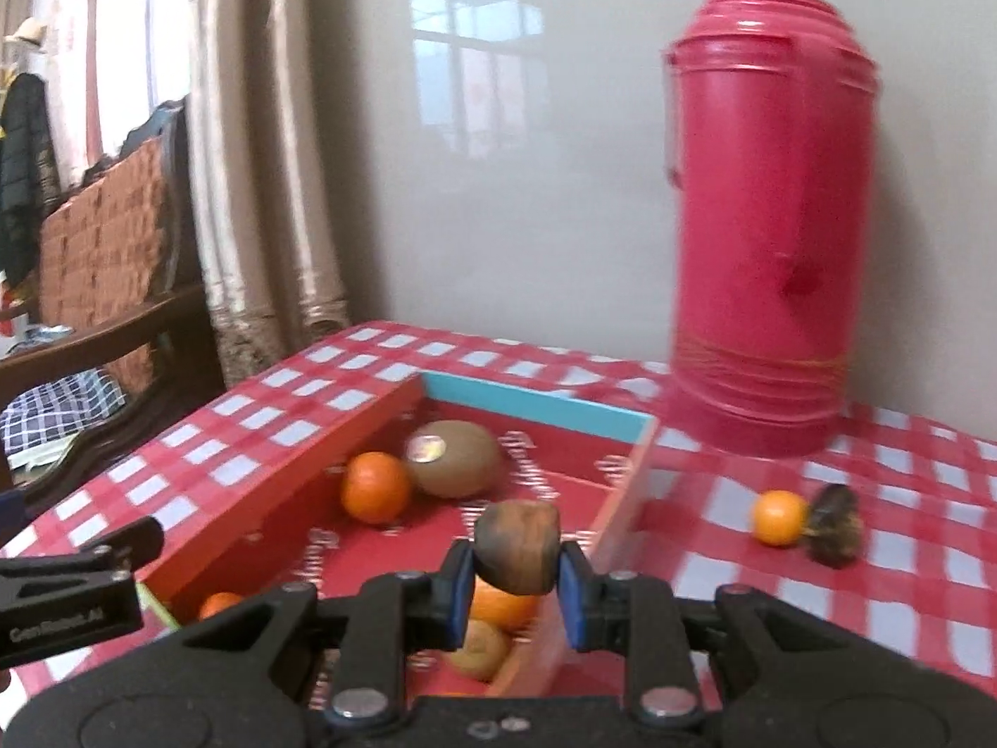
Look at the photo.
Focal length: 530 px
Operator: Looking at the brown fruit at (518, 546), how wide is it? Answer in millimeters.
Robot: 21 millimetres.
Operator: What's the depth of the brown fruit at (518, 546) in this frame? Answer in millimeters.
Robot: 126 millimetres.
